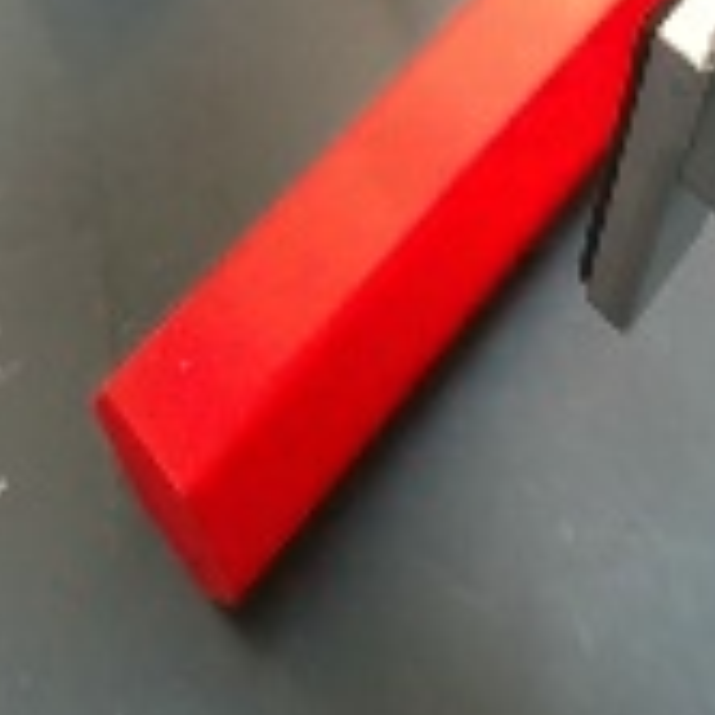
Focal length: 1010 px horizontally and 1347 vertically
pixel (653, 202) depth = 5 inches
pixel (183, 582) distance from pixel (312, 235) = 2 inches
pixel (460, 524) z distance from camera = 8 inches
